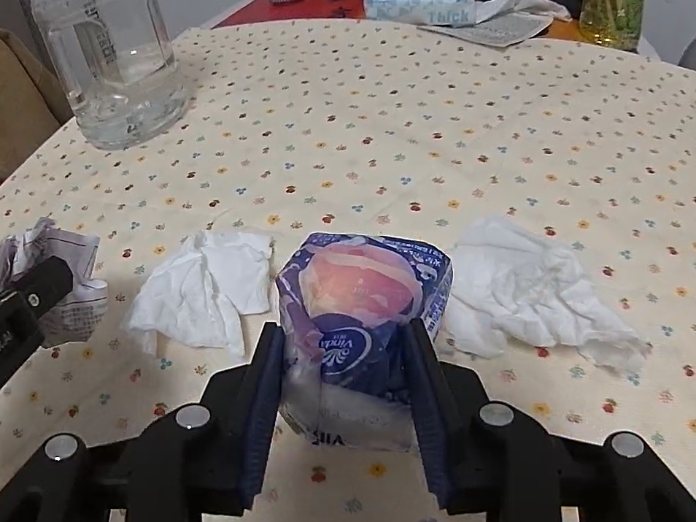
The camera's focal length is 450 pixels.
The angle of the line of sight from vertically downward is 41°.
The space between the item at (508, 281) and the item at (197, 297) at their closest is 94 millimetres.
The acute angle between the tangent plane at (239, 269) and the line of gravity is 72°.
